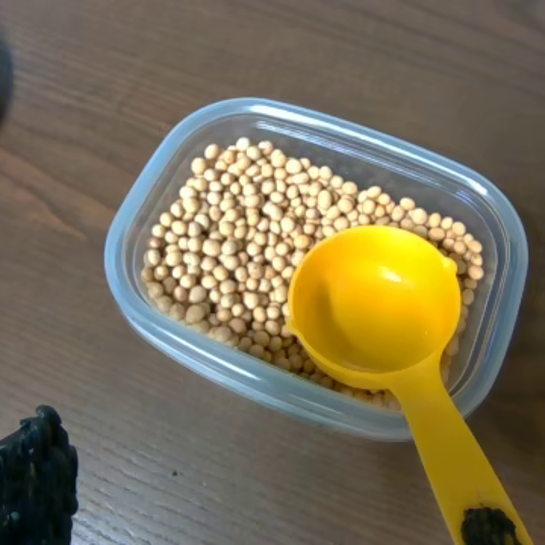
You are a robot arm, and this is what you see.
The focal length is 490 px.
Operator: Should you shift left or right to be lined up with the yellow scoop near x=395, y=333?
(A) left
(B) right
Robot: B
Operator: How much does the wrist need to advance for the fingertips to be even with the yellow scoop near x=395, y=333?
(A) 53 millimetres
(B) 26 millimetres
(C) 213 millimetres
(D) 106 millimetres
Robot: D
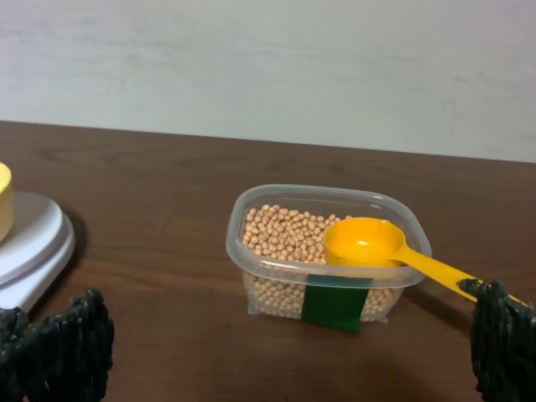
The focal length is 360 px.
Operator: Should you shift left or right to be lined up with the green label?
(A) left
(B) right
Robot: B
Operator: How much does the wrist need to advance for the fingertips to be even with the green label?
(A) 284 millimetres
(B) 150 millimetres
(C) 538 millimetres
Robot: B
